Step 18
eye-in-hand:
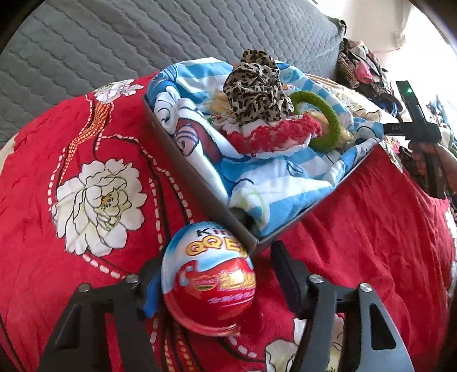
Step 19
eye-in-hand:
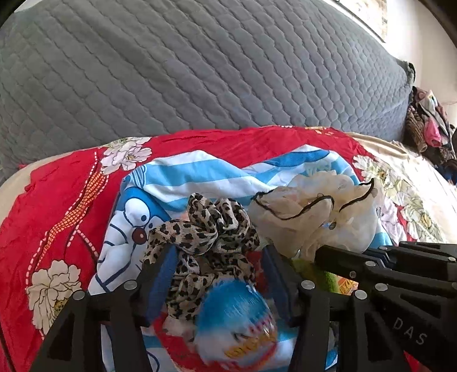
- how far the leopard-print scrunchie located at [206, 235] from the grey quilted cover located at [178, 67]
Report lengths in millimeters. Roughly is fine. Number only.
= 418
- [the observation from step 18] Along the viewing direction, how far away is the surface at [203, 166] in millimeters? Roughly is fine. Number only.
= 106
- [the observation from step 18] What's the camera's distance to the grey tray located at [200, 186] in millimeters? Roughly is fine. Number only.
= 115
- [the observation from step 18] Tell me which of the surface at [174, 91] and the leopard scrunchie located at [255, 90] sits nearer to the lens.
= leopard scrunchie located at [255, 90]
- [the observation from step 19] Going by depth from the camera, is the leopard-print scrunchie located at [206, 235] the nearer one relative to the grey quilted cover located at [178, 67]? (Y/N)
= Y
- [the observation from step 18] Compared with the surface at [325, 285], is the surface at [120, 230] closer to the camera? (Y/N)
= N
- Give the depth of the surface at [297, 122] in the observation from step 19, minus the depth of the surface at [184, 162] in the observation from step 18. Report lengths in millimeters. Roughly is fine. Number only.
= 430
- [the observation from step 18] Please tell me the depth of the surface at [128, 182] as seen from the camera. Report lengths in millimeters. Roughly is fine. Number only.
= 133
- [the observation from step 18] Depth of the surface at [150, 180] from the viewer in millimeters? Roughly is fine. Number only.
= 142
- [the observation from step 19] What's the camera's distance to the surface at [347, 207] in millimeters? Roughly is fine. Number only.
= 108
